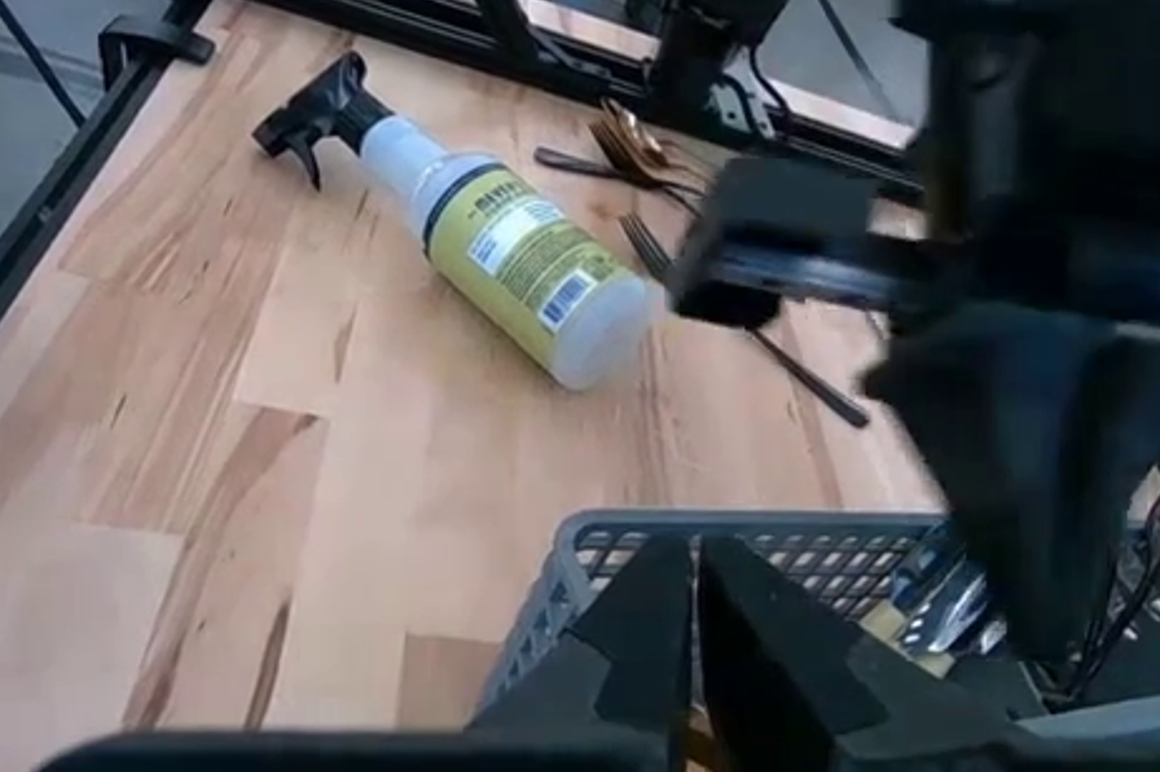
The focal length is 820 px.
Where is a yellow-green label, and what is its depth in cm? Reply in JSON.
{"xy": [514, 255], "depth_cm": 40.7}
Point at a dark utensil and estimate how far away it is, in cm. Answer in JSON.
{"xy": [650, 250], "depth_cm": 54.6}
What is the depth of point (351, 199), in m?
0.48
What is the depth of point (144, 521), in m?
0.31
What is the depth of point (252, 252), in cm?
42.3
